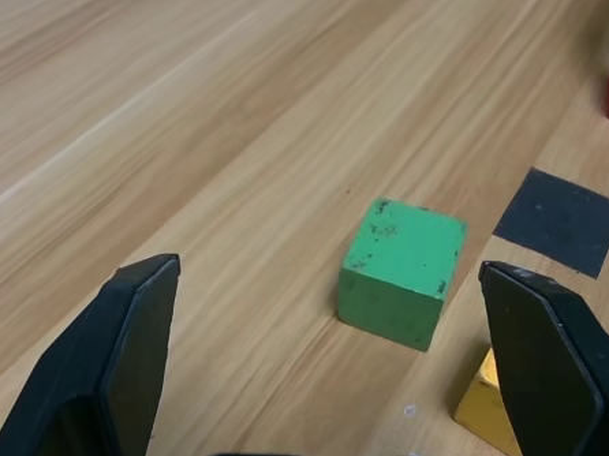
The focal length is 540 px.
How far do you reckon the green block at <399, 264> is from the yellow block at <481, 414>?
6.0 cm
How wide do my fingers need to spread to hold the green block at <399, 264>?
3.9 cm
